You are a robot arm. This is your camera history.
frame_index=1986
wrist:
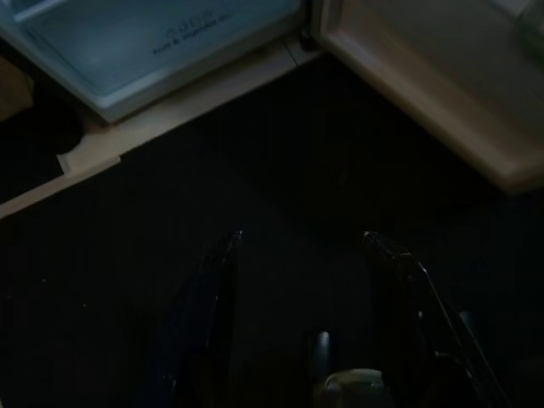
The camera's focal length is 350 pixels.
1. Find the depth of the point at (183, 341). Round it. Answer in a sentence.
It's 7 centimeters away.
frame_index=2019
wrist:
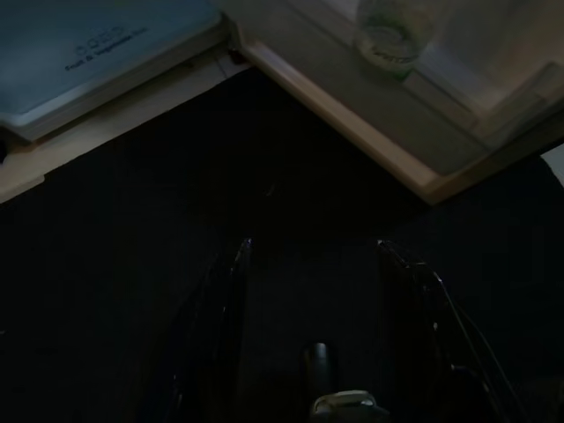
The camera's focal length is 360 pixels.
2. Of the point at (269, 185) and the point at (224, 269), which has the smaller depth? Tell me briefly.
Should be the point at (224, 269).
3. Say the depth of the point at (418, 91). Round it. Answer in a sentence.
The point at (418, 91) sits about 30 centimeters away.
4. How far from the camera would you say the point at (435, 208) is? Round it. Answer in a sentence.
It's roughly 49 centimeters from the lens.
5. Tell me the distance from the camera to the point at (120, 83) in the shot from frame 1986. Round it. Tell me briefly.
46 centimeters.
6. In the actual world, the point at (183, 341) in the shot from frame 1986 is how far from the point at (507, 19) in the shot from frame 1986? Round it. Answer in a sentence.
They're about 35 centimeters apart.
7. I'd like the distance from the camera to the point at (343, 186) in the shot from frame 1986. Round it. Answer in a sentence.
The point at (343, 186) in the shot from frame 1986 sits about 49 centimeters away.
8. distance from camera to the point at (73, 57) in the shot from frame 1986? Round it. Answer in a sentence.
I'd estimate 39 centimeters.
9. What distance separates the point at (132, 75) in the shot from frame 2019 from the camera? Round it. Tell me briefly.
About 50 centimeters from the camera.
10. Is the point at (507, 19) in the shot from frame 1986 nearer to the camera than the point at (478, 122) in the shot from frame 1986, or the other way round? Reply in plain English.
Going with the point at (507, 19) in the shot from frame 1986.
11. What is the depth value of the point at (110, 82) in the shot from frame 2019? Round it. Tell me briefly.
Maybe 49 centimeters.
